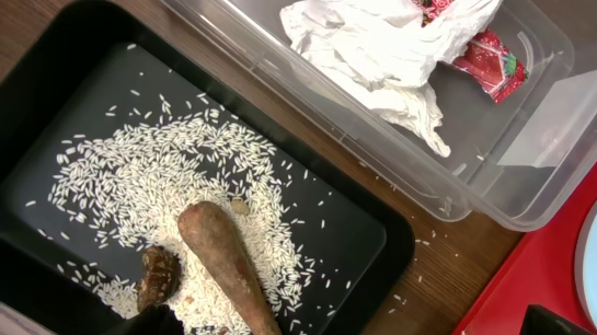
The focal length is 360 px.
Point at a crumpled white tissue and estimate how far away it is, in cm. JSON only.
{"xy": [372, 55], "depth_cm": 25.2}
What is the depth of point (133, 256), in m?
0.255
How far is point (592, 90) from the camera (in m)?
0.224
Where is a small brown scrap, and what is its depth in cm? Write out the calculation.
Location: (159, 273)
Edge pixels: (142, 277), (180, 283)
Span in pixels = sqrt((180 - 142)^2 + (283 - 277)^2) = 38 px
True span: about 2.5 cm
Distance from the camera = focal length * true span / span in pixels = 360 * 2.5 / 38 = 23.7 cm
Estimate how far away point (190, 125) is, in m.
0.260
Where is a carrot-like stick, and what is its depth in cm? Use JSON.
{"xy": [237, 273], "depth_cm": 24.1}
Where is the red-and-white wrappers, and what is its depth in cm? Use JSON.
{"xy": [489, 55], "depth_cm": 27.1}
